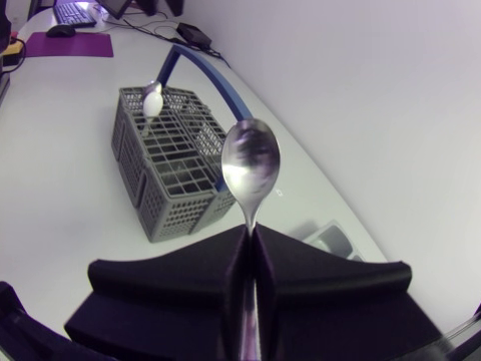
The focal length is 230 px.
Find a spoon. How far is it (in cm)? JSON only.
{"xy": [250, 148], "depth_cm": 10.0}
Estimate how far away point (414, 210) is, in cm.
54.0
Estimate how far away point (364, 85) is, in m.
0.614
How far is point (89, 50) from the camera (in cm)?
52.0
